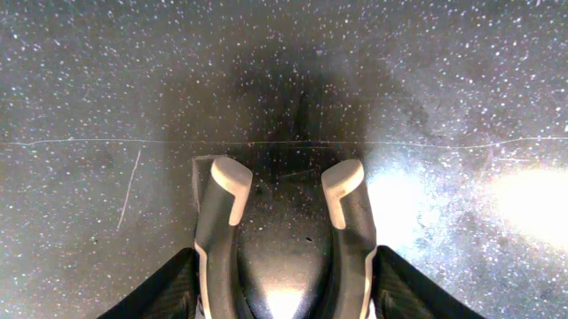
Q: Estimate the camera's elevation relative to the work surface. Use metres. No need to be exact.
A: 0.09 m.
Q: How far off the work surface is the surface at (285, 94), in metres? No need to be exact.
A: 0.00 m.
